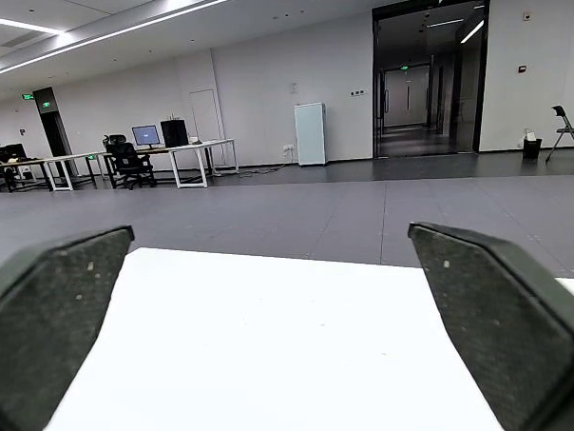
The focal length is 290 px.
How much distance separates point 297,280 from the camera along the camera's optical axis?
47.1 cm

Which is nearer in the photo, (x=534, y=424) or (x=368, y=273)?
(x=534, y=424)

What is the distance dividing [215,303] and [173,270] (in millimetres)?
169

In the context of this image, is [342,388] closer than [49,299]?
No

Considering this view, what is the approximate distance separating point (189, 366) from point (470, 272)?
33.7 cm

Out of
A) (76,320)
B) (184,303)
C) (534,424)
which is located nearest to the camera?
(534,424)

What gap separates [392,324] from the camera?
352mm

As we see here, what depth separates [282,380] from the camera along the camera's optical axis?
0.292 m

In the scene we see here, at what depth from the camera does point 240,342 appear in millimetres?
353

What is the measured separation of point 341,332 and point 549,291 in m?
0.324

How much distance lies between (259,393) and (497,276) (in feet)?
0.924

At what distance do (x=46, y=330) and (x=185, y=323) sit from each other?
1.219ft

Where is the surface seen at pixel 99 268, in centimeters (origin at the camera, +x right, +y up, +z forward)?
(-5.2, -1.5, 8.0)

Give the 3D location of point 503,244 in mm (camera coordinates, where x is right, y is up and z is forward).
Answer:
(49, -7, 65)

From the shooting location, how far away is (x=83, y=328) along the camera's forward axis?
74 millimetres

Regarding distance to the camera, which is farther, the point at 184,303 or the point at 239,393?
the point at 184,303

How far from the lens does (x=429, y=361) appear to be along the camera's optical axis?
0.970 ft

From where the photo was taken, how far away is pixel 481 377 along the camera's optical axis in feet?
0.221

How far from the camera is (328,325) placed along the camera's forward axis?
1.190 ft

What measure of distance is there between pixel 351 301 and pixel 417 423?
178mm

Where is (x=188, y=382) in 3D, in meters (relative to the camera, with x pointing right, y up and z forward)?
(-0.104, -0.177, 0.302)

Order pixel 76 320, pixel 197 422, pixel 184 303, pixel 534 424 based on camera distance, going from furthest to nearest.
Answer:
pixel 184 303 → pixel 197 422 → pixel 76 320 → pixel 534 424

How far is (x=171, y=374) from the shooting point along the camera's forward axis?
0.314 m
